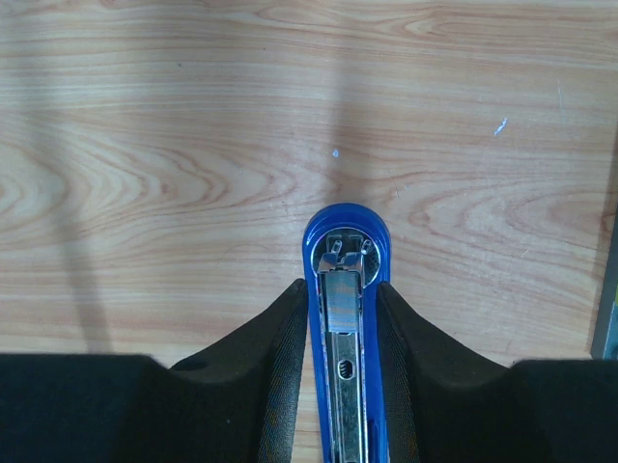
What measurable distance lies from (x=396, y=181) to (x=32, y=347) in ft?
0.66

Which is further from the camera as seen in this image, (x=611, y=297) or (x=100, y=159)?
(x=100, y=159)

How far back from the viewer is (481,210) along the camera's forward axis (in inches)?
6.47

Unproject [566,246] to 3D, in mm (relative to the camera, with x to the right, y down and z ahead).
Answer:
(106, 6, 163)

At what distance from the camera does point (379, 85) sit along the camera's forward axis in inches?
6.15

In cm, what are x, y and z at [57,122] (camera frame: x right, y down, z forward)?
(-10.4, -4.5, 18.1)

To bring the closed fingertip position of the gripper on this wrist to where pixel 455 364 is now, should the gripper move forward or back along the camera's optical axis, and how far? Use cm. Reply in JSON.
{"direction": "back", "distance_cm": 7.5}

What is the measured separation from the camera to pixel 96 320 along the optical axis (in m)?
0.21

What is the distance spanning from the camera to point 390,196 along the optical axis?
0.17 m

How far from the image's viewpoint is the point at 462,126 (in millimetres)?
156

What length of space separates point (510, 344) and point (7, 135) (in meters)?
0.24

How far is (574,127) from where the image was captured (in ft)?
0.49

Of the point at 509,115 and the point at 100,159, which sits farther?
the point at 100,159

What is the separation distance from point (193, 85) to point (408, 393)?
144mm

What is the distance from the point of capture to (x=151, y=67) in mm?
168

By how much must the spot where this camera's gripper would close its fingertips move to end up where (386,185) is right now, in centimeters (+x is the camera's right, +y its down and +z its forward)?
(2.0, -3.9, 1.9)

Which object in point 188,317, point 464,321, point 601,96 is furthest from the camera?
point 188,317

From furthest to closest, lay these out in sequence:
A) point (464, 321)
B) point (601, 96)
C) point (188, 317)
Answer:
point (188, 317) → point (464, 321) → point (601, 96)

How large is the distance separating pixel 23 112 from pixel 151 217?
2.60 inches

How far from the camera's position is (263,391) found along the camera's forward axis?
0.220 ft

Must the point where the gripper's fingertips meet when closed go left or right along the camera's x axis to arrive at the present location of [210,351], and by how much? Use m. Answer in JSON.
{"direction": "left", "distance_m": 0.031}

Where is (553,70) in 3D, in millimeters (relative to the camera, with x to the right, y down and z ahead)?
(89, -59, 145)

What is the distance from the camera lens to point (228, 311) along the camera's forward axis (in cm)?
19.7

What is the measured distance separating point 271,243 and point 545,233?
11.4 cm

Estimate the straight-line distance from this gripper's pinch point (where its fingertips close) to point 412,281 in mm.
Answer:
45

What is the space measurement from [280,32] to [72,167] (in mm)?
106
